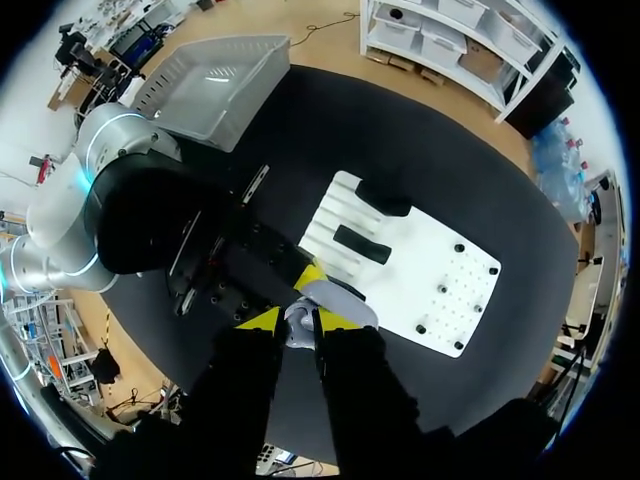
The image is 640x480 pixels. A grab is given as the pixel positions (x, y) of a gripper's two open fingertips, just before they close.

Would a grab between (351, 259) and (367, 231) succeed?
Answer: Yes

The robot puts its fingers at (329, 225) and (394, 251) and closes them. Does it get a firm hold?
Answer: Yes

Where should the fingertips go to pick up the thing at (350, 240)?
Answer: [[352, 260], [367, 229]]

